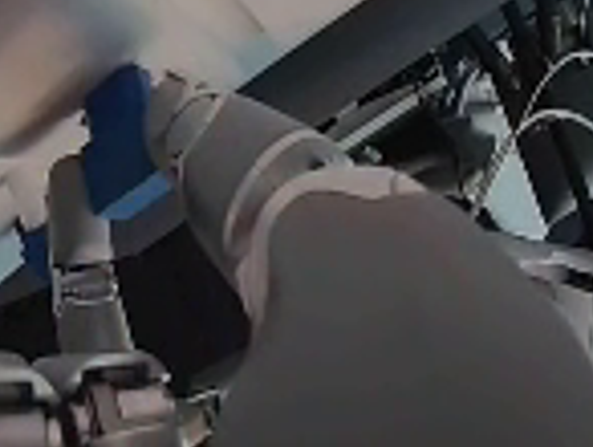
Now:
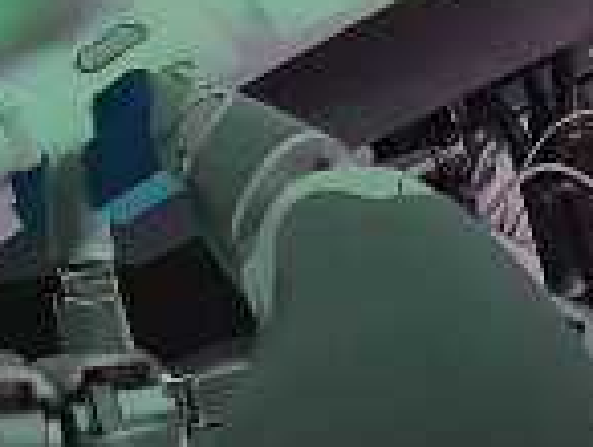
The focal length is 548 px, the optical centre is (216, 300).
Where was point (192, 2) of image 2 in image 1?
[195, 38]
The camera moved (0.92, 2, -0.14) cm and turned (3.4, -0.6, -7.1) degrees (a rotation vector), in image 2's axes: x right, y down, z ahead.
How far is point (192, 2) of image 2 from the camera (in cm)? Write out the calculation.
Match in image 1: (195, 38)
Lens distortion: too large to triangulate
Estimated depth ≈ 15.2 cm
